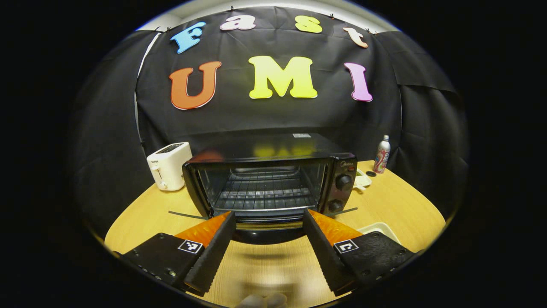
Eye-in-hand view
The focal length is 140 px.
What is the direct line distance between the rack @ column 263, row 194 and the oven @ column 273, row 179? roughly 8.1 centimeters
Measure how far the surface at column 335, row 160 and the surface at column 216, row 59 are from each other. roughly 73.1 centimeters
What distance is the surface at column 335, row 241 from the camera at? roughly 7.5 centimeters
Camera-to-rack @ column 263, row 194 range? roughly 33.1 centimeters
